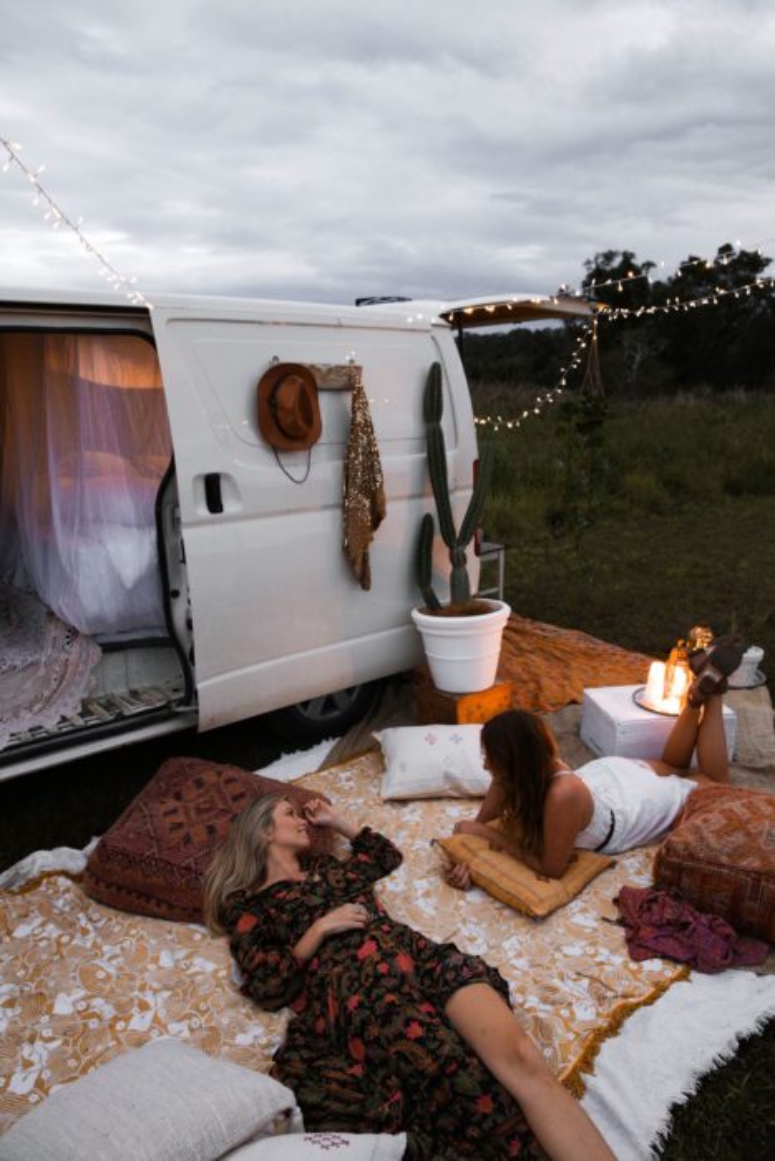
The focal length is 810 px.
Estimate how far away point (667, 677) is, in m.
4.05
